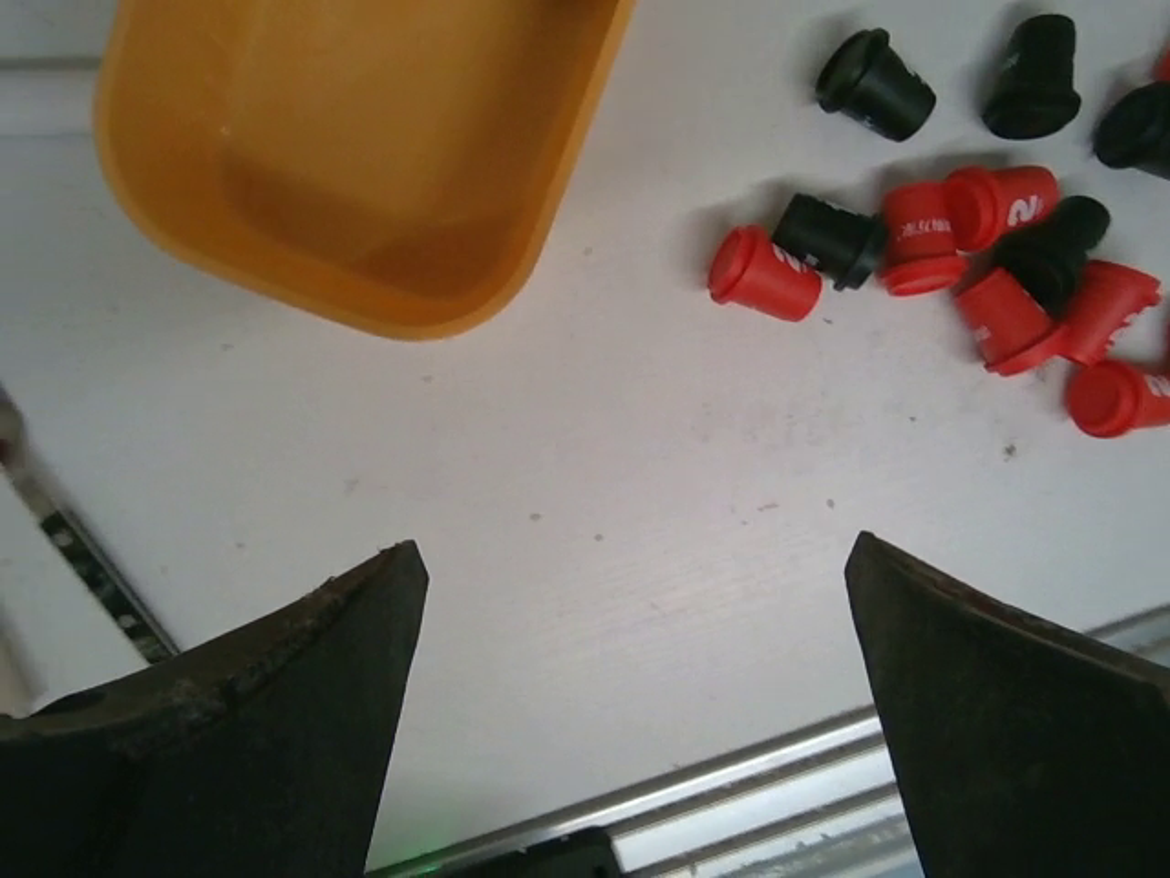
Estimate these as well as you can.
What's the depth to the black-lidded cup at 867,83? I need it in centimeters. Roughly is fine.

29cm

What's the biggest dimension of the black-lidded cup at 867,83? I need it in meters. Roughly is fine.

0.05m

